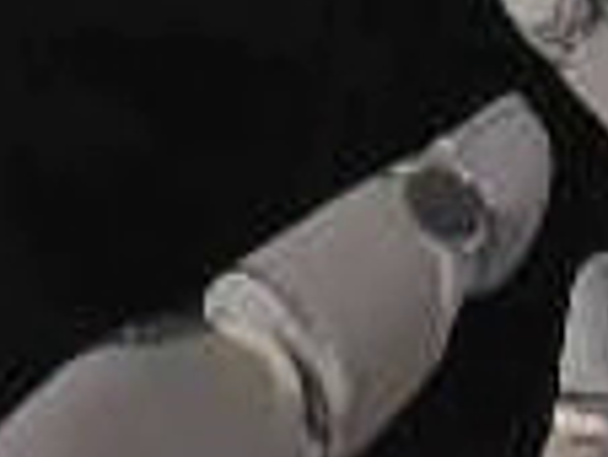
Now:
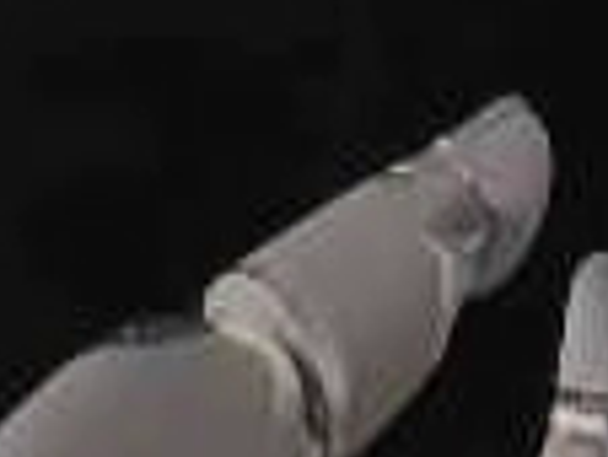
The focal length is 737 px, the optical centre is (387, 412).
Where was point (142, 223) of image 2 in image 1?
[129, 209]
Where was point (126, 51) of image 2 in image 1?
[119, 36]
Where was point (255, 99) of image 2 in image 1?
[245, 91]
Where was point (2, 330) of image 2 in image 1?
out of view
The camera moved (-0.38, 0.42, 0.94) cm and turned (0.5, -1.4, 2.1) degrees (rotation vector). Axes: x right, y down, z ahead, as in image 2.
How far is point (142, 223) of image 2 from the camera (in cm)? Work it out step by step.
Match in image 1: (129, 209)
Lens distortion: too large to triangulate
Depth by eye ≈ 83.8 cm
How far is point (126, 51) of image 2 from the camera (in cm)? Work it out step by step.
Match in image 1: (119, 36)
Lens distortion: too large to triangulate
Depth by eye ≈ 91.3 cm
